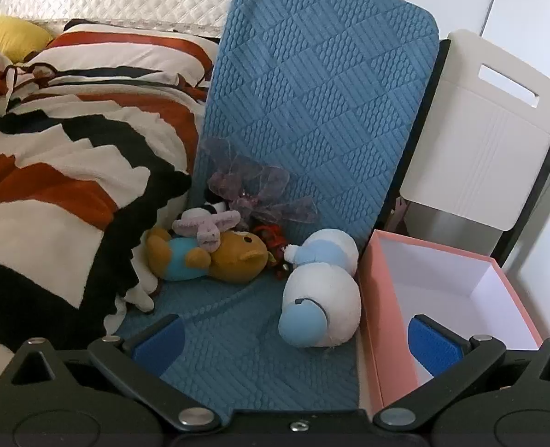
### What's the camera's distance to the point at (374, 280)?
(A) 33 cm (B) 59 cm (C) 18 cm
(B)

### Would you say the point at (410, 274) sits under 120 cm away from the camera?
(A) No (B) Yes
(B)

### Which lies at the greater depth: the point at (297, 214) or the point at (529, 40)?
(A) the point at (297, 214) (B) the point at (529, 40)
(B)

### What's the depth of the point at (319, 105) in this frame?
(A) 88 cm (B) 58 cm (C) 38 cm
(B)

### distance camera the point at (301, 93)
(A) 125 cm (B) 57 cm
(B)

